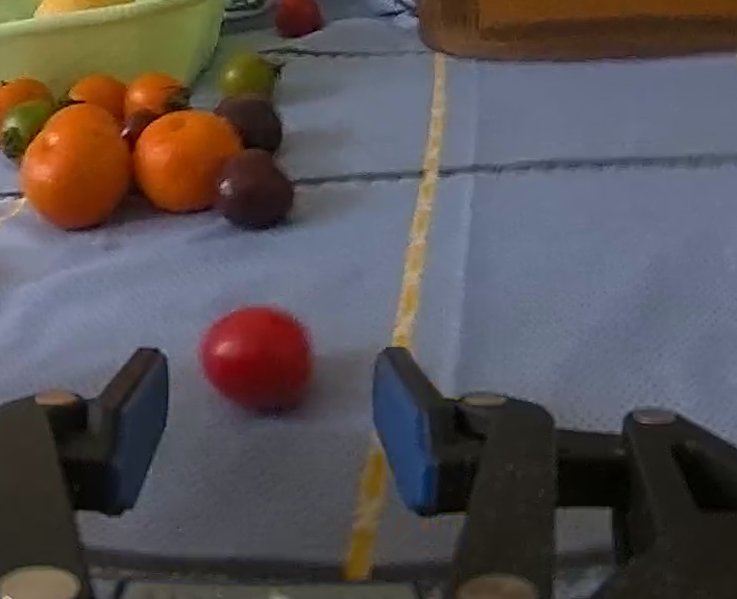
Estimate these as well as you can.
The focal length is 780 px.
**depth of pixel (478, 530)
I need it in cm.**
Depth: 7cm.

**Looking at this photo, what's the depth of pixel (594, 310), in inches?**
Pixel (594, 310) sits about 8in away.

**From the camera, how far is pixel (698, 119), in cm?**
Maybe 29cm.

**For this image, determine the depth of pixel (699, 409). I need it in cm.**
It's about 17cm away.

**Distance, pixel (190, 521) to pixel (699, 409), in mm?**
~116mm

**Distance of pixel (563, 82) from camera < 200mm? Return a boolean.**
False

